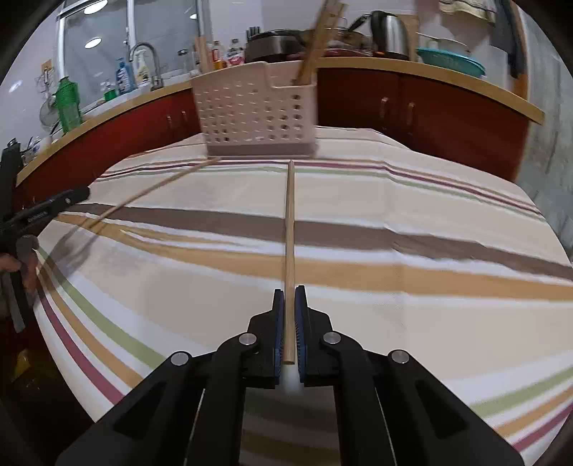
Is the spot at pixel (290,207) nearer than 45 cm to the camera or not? Yes
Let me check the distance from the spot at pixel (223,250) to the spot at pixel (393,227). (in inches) 5.6 in
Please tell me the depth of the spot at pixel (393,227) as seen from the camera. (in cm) 17.0 cm
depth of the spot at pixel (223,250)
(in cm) 17.0 cm
